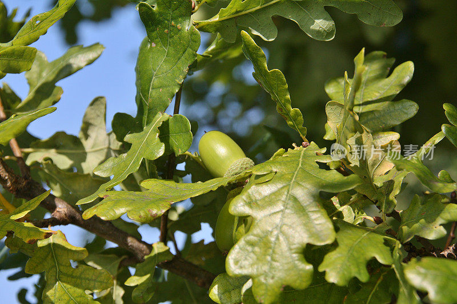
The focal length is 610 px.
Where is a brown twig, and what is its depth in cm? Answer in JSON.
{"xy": [169, 173], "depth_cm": 31.2}
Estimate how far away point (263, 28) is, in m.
0.30
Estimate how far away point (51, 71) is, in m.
0.36
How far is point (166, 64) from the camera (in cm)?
29.4
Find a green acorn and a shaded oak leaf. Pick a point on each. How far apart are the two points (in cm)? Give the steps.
Green acorn: at (230, 225), depth: about 26.7 cm
Shaded oak leaf: at (130, 158), depth: about 27.8 cm
Offset in the image plane: about 5.4 cm
Depth offset = 27.8 - 26.7 = 1.1 cm
Distance = sqrt(offset in the image plane^2 + depth offset^2) = sqrt(5.4^2 + 1.1^2) = 5.5 cm
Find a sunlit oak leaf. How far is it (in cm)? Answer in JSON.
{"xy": [150, 199], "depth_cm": 25.4}
